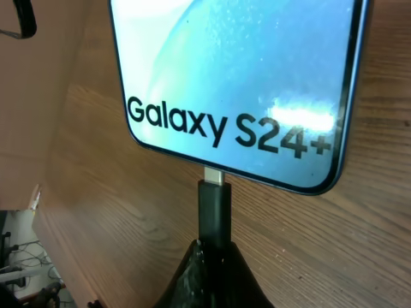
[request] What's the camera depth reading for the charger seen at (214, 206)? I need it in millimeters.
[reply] 85
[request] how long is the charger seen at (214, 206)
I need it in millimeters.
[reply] 24
